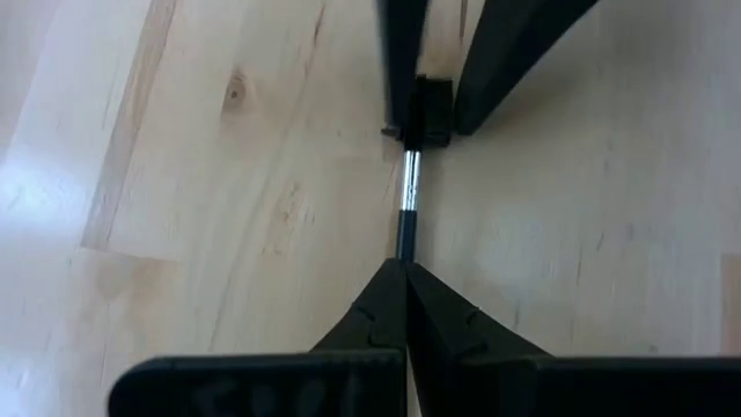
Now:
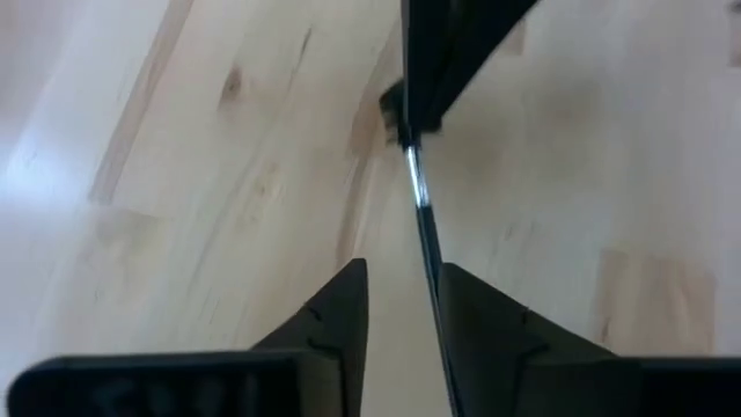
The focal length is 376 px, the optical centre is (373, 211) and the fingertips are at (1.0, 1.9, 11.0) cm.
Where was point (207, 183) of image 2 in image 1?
[218, 214]
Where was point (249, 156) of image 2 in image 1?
[264, 176]
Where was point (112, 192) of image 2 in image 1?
[109, 236]
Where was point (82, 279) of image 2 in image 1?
[86, 342]
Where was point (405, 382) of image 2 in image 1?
out of view
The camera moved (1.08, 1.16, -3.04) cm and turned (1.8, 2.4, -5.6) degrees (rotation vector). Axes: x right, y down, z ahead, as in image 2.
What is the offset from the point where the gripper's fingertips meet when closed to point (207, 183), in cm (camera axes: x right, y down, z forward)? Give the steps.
In image 1: (218, 214)
Lens distortion: small
Without the rotation = (218, 214) rotated by (-1.8, -2.4, 5.6) degrees = (199, 210)
Parallax in y = 210 - 183 = 27 px
Pixels from centre = 210 - 211 = -1 px
Depth = (focal length · move down - pixels from centre · move ahead) / parallax = (376 · 1.16 - (-1) · (-3.04)) / 27 = (436.16 - 3.04) / 27 = 433.12 / 27 = 16.0 cm
Right of the camera = (x - centre x) · depth / focal length = (207 - 373) · 16.0 / 376 = -7.1 cm
Down from the camera = (y - centre y) · depth / focal length = (183 - 211) · 16.0 / 376 = -1.2 cm
From the fingertips = (right, down, depth) - fingertips = (-7.1, -1.2, 16.0) - (1.0, 1.9, 11.0) = (-8.1, -3.1, 5.0) cm
Is that point where the fingertips would close? no
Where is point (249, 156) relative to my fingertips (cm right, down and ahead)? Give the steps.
In image 1: (264, 176)
Lens distortion: small
Without the rotation = (264, 176) rotated by (-1.8, -2.4, 5.6) degrees = (250, 176)
Parallax in y = 176 - 156 = 20 px
Pixels from centre = 176 - 211 = -35 px
Depth = (focal length · move down - pixels from centre · move ahead) / parallax = (376 · 1.16 - (-35) · (-3.04)) / 20 = (436.16 - 106.4) / 20 = 329.76 / 20 = 16.5 cm
Right of the camera = (x - centre x) · depth / focal length = (249 - 373) · 16.5 / 376 = -5.4 cm
Down from the camera = (y - centre y) · depth / focal length = (156 - 211) · 16.5 / 376 = -2.4 cm
From the fingertips = (right, down, depth) - fingertips = (-5.4, -2.4, 16.5) - (1.0, 1.9, 11.0) = (-6.4, -4.3, 5.5) cm
Is that point where the fingertips would close? no
